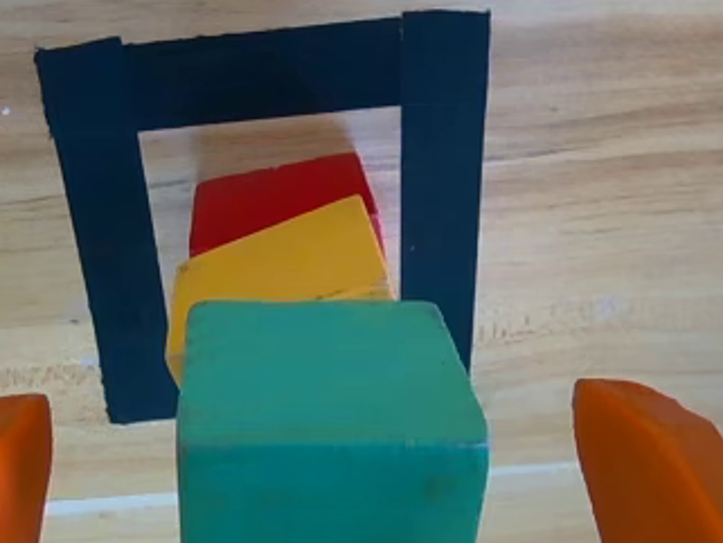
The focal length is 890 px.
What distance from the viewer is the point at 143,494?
256 mm

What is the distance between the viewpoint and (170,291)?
228 mm

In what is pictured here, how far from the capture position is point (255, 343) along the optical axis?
12.6cm

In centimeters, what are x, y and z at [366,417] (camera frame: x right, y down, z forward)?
(0.0, 1.9, 11.2)

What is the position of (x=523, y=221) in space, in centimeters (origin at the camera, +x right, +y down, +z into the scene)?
(4.0, -1.2, 23.2)

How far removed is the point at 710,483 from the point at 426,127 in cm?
13.0

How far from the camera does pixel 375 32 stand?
20.7 centimetres

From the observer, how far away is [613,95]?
221 millimetres

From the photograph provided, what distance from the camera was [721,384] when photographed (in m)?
0.262

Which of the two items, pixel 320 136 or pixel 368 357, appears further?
pixel 320 136

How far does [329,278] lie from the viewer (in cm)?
15.4

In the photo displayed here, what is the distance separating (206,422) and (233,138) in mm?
116

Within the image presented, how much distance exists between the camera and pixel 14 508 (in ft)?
0.364

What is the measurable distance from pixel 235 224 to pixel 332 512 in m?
0.094

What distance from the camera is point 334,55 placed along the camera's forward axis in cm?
20.8

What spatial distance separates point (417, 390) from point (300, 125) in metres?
0.111

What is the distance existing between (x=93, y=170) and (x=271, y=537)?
12.9cm

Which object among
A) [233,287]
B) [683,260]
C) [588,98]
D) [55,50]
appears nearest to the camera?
[233,287]

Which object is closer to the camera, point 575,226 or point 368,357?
point 368,357

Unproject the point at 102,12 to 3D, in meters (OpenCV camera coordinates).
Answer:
(-0.057, -0.057, 0.197)

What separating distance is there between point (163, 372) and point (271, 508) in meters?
0.137

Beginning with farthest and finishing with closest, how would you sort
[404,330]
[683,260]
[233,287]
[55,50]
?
[683,260] > [55,50] > [233,287] > [404,330]

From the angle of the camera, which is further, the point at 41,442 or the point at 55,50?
the point at 55,50
